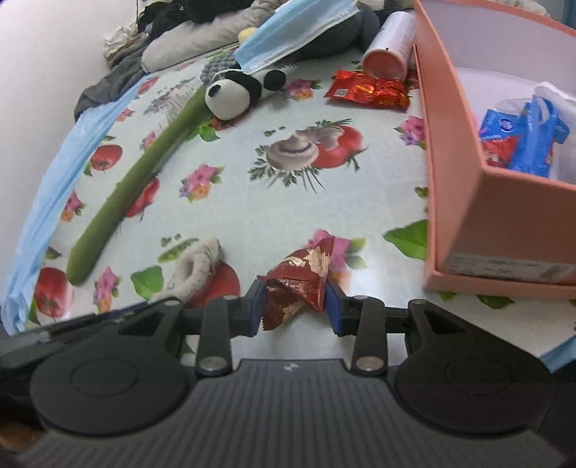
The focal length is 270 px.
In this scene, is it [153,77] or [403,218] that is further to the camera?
[153,77]

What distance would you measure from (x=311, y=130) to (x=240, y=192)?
10.7cm

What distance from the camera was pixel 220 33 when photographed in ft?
1.68

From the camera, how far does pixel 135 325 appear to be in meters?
0.08

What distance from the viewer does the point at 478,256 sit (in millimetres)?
112

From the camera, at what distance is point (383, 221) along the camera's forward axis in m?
0.21

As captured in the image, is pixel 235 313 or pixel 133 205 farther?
pixel 133 205

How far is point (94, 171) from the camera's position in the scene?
362 mm

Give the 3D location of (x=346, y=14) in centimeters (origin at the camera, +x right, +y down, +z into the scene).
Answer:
(6.5, -25.2, 24.4)

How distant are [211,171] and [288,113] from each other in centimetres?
12.1

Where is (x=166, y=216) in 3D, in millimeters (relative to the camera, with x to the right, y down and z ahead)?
(-142, -8, 279)

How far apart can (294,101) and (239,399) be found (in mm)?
343

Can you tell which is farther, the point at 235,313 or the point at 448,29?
the point at 448,29

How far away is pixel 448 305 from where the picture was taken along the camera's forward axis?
15.7cm

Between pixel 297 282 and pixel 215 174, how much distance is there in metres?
0.19

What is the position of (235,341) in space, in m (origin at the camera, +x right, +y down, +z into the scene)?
(-0.042, 0.089, 0.187)

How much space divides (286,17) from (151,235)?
315 millimetres

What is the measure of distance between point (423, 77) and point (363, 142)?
10.4 cm

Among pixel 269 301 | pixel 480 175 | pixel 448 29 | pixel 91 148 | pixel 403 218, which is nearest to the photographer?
pixel 480 175

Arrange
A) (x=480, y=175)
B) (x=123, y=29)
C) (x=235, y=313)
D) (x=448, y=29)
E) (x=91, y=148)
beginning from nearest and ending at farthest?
1. (x=480, y=175)
2. (x=235, y=313)
3. (x=448, y=29)
4. (x=91, y=148)
5. (x=123, y=29)

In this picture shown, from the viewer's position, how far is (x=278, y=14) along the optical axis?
274 millimetres

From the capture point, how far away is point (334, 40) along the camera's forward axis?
0.32 m

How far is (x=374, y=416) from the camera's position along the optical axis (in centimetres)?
4.3
